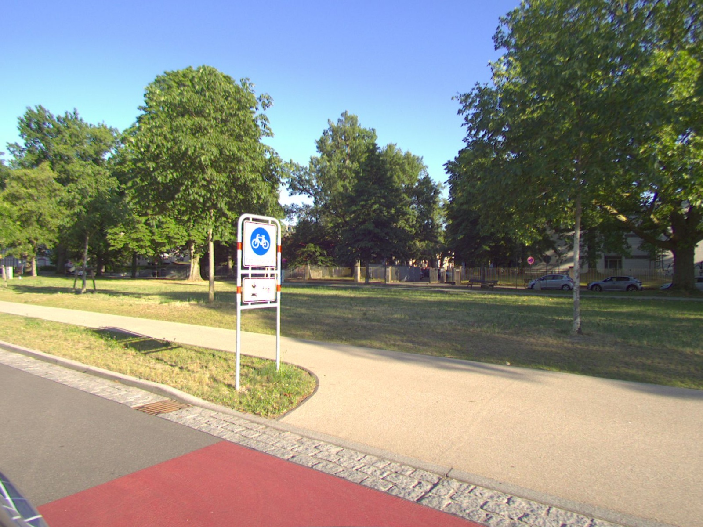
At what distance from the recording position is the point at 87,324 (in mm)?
12814

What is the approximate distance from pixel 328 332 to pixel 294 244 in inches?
2282

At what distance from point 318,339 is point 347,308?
8.58m

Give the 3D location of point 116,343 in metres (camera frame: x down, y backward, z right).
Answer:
(1.70, -9.57, -5.17)

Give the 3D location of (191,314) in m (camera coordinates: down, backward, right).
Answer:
(1.55, -13.66, -5.02)

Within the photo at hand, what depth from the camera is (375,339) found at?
927 centimetres

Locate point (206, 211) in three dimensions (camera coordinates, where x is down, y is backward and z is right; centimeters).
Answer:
(-169, -1456, -484)

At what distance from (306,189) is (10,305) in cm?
3789

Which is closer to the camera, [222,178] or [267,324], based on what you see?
[267,324]

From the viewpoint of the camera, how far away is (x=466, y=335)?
363 inches

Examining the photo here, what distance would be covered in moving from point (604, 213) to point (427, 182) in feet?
110

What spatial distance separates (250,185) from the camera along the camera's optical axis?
41.6 feet

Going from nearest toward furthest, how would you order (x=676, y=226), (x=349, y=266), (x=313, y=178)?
(x=676, y=226), (x=349, y=266), (x=313, y=178)

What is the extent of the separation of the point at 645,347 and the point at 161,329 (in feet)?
36.6

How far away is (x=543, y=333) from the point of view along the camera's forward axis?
9.67 metres

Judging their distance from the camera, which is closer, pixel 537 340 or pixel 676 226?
pixel 537 340

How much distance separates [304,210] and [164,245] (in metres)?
27.2

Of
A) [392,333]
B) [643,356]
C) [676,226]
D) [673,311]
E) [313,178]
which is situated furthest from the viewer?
[313,178]

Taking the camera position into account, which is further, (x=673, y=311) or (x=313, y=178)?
(x=313, y=178)

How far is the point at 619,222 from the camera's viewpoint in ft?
81.4

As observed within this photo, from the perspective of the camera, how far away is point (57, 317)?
14762mm

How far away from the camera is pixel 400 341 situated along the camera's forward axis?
354 inches

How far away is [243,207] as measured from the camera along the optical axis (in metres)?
15.7
